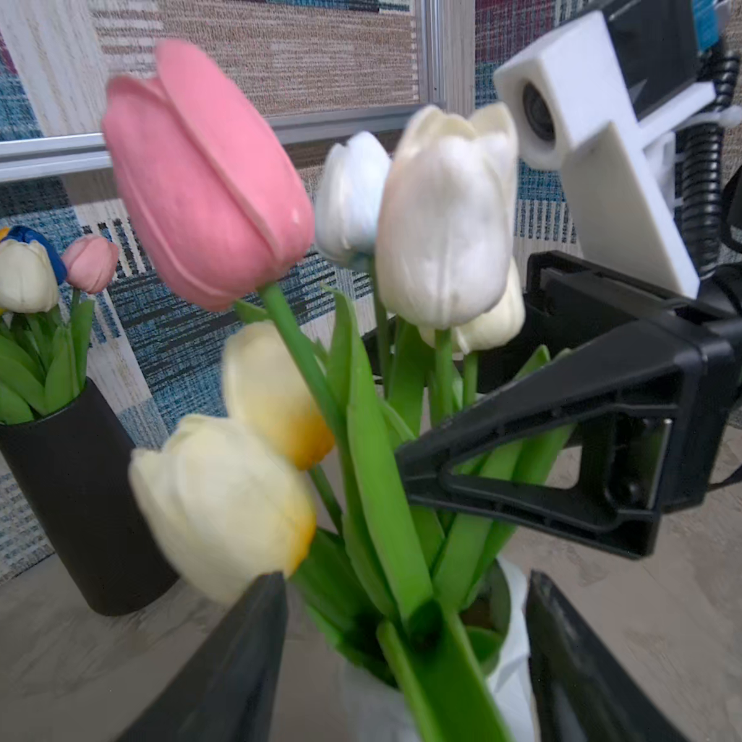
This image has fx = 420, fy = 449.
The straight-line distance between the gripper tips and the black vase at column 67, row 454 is 0.358 metres.
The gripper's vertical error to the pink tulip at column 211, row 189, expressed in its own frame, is 0.078 metres up.
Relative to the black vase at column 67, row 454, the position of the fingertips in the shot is lower.
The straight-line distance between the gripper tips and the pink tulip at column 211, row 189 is 0.093 metres.
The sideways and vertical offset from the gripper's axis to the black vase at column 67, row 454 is 0.263 metres left and 0.126 metres down.
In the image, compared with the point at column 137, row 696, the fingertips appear higher.
